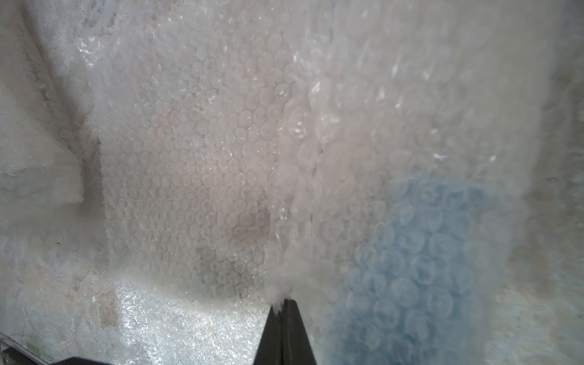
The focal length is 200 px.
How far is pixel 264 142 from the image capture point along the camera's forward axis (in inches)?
5.62

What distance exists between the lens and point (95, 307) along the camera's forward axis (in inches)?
9.79

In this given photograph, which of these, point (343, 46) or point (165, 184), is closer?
point (343, 46)

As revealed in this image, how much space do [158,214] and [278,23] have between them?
0.17 meters

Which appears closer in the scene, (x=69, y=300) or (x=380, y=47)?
(x=380, y=47)

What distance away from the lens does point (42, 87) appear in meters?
0.21

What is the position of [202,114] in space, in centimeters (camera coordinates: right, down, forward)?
(-6.3, -5.6, 15.9)

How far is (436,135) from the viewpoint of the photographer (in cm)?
10.5

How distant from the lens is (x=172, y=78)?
0.17 metres

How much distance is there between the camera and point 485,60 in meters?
0.10

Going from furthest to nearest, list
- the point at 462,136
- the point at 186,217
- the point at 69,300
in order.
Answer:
1. the point at 69,300
2. the point at 186,217
3. the point at 462,136

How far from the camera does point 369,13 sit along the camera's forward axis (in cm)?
11.1

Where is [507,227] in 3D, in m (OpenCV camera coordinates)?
(0.110, 0.017, 0.101)

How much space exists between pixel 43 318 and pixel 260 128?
434mm

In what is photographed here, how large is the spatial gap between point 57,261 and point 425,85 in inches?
16.77

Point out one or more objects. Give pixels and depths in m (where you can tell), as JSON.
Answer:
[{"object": "bubble wrap", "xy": [206, 151], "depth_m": 0.162}, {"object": "blue vase", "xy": [420, 253]}]

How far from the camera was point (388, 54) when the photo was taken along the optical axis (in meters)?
0.11

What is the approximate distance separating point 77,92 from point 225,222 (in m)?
0.21
